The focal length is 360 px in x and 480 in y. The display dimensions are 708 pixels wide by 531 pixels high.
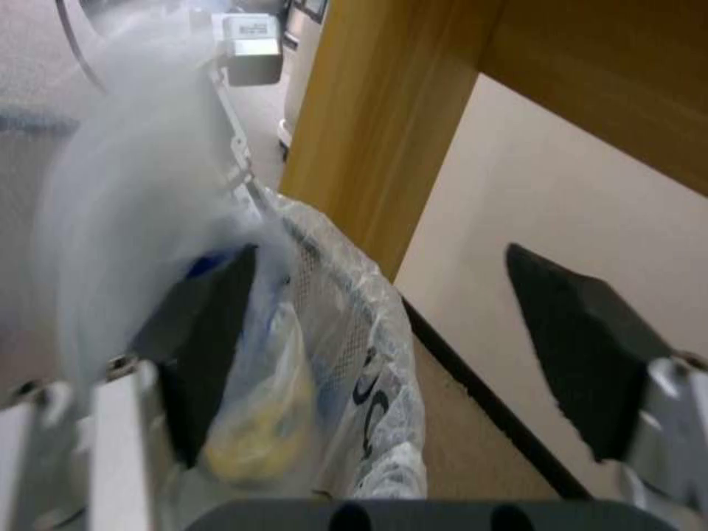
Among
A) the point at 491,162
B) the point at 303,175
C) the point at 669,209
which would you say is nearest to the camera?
the point at 303,175

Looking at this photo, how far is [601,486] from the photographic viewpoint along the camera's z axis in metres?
0.800

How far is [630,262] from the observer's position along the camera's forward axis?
737 mm

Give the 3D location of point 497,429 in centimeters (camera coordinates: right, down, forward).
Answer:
(37.0, 32.0, 93.6)

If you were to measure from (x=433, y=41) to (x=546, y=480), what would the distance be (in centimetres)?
81.3

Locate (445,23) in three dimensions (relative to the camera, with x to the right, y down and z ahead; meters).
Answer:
(0.131, -0.267, 0.522)

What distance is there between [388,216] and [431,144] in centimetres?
12.5

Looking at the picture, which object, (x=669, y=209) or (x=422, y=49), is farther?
(x=669, y=209)

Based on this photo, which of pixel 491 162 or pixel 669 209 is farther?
pixel 491 162

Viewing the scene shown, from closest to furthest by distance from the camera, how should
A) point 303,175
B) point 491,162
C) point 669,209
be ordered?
point 303,175 < point 669,209 < point 491,162

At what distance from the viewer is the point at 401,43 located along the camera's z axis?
47.8 centimetres

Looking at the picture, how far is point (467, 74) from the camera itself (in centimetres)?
63.1

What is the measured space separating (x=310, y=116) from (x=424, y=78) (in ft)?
0.699

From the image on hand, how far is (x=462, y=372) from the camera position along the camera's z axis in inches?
38.68

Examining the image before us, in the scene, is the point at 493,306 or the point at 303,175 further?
the point at 493,306

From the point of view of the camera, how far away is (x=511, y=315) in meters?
0.891

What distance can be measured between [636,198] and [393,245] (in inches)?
19.83

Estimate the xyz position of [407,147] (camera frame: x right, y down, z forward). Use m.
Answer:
(0.085, -0.148, 0.596)

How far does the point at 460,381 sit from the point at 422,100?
0.632 metres

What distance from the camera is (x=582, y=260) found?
2.588ft

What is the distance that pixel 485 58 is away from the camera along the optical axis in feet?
1.988

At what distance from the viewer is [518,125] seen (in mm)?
846

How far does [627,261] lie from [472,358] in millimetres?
390
